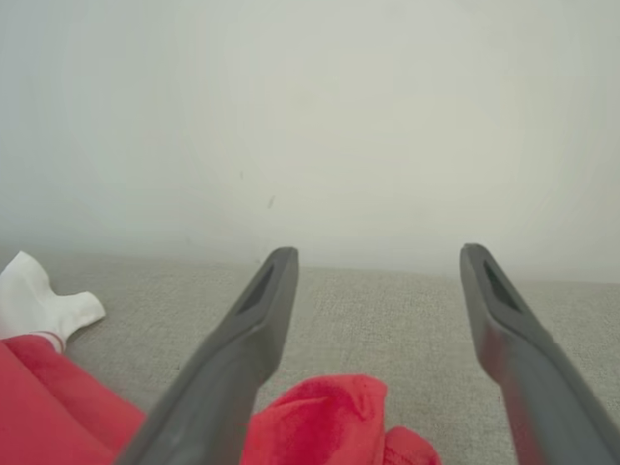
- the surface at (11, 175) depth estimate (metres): 0.602
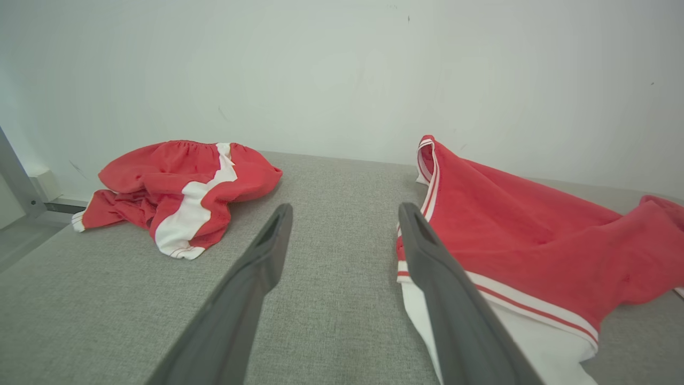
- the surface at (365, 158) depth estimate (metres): 0.652
